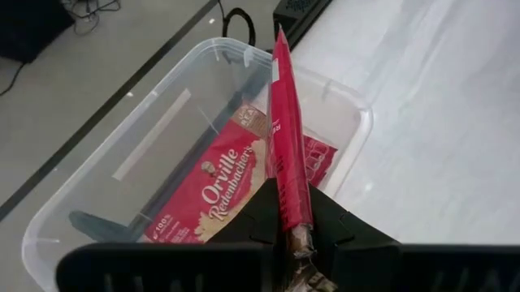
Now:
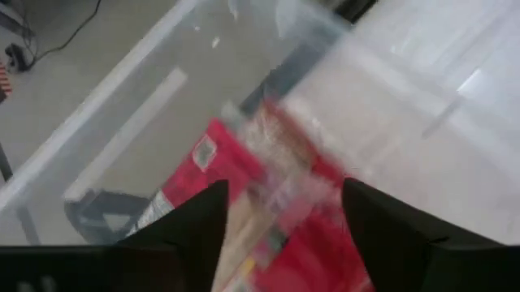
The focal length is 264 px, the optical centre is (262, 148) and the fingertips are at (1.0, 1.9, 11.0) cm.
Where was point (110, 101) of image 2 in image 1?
[150, 109]
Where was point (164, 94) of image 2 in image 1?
[178, 105]
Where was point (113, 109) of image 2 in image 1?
[151, 114]
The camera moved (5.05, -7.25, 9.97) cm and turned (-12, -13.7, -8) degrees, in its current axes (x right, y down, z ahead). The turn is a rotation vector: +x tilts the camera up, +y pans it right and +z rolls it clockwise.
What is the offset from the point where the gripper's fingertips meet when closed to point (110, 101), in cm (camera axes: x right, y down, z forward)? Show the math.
In image 1: (150, 109)
Lens distortion: small
With the camera's turn undone = (150, 109) rotated by (12, 13.7, 8) degrees = (225, 43)
Parallax in x = 225 - 110 = 115 px
Pixels from centre = 225 - 262 = -37 px
Depth = (focal length · move right - pixels from centre · move ahead) / parallax = (264 · 5.05 - (-37) · 9.97) / 115 = (1333.2 - (-368.89)) / 115 = 1702.09 / 115 = 14.8 cm
Right of the camera = (x - centre x) · depth / focal length = (110 - 262) · 14.8 / 264 = -8.5 cm
Down from the camera = (y - centre y) · depth / focal length = (101 - 148) · 14.8 / 264 = -2.6 cm
From the fingertips = (right, down, depth) - fingertips = (-8.5, -2.6, 14.8) - (1.0, 1.9, 11.0) = (-9.5, -4.5, 3.8) cm
Would closing now pinch that exact spot? no
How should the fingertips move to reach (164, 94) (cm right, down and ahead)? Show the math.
In image 1: (178, 105)
Lens distortion: small
With the camera's turn undone = (178, 105) rotated by (12, 13.7, 8) degrees = (252, 41)
Parallax in x = 252 - 164 = 88 px
Pixels from centre = 252 - 262 = -10 px
Depth = (focal length · move right - pixels from centre · move ahead) / parallax = (264 · 5.05 - (-10) · 9.97) / 88 = (1333.2 - (-99.7)) / 88 = 1432.9 / 88 = 16.3 cm
Right of the camera = (x - centre x) · depth / focal length = (164 - 262) · 16.3 / 264 = -6.1 cm
Down from the camera = (y - centre y) · depth / focal length = (94 - 148) · 16.3 / 264 = -3.3 cm
From the fingertips = (right, down, depth) - fingertips = (-6.1, -3.3, 16.3) - (1.0, 1.9, 11.0) = (-7.1, -5.2, 5.3) cm
Would closing now pinch that exact spot? no
